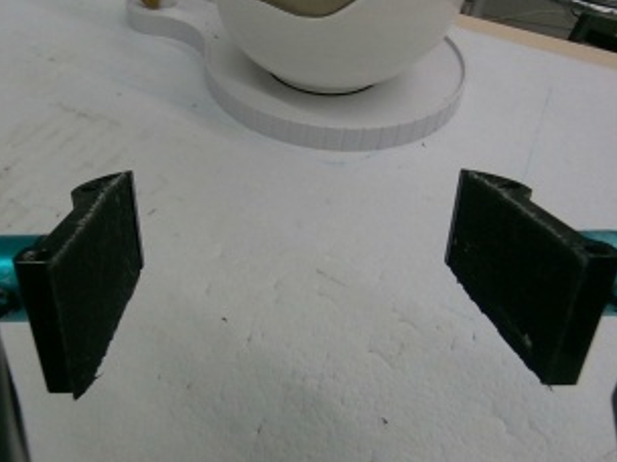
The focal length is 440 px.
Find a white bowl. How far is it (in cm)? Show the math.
Pixel: (335, 53)
Endpoints: (232, 36), (443, 36)
Span in the image = 443 − 232 = 211 px
Physical span ≈ 10.9 cm
Distance = focal length × physical span ÷ span in the image = 440 × 10.9 ÷ 211 = 22.7 cm
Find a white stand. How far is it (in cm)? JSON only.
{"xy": [374, 118], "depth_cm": 24.1}
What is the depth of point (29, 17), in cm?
34.7
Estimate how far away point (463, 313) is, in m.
0.176
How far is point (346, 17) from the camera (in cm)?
19.6
